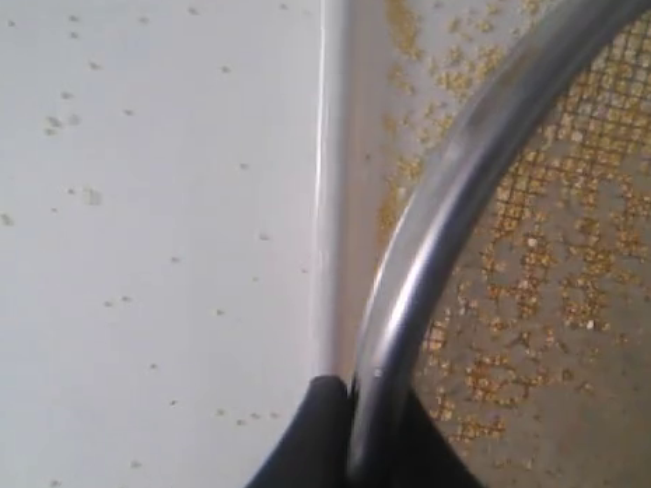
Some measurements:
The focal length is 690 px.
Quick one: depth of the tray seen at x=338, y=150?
Approximately 7.6 in.

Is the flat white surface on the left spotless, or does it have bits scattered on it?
It has small bits scattered on it.

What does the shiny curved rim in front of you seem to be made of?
It seems to be made of metal.

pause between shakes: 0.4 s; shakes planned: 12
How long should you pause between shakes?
You should pause for 0.4 s between shakes.

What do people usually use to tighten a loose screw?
A screwdriver

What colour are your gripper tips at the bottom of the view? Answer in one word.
Black

